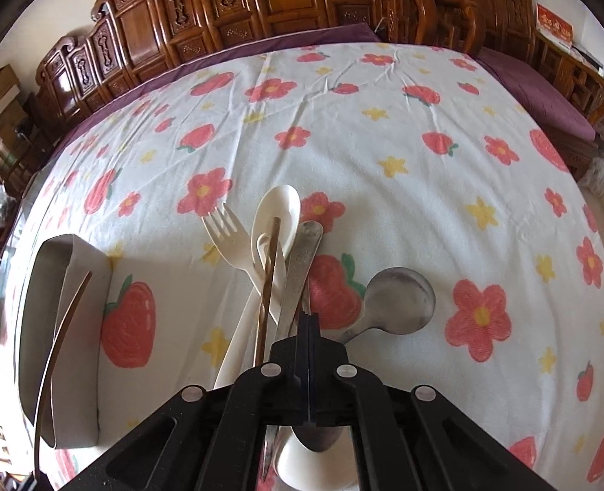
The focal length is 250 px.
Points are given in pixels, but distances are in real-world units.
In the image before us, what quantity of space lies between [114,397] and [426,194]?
1.016 feet

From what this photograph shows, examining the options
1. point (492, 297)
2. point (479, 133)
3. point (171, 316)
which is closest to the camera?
point (492, 297)

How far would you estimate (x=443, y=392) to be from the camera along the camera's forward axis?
0.114 m

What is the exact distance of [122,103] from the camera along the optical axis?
773mm

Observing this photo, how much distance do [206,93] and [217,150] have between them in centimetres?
17.5

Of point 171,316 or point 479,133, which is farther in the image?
point 479,133

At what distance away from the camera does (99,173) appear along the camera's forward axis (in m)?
0.295

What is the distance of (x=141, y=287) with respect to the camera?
0.181 m

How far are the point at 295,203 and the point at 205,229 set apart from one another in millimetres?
81

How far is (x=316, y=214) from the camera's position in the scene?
18.3cm

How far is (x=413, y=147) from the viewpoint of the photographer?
0.658ft

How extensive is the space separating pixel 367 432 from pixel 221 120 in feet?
1.044

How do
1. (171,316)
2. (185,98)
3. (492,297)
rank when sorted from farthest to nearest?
(185,98)
(171,316)
(492,297)

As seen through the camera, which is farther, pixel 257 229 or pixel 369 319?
pixel 257 229

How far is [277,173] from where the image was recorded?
0.684ft

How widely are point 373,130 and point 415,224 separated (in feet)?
0.360

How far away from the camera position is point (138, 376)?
0.146m

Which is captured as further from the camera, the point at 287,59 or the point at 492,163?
the point at 287,59

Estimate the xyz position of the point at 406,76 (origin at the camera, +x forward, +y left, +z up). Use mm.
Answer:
(268, -142, 237)

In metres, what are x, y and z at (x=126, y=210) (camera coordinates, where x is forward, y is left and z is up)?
(0.231, 0.198, 0.042)

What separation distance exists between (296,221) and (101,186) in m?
0.315

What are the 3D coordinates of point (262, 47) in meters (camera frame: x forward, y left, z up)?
(0.681, 0.143, 0.708)

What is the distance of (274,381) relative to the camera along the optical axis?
2.92 inches
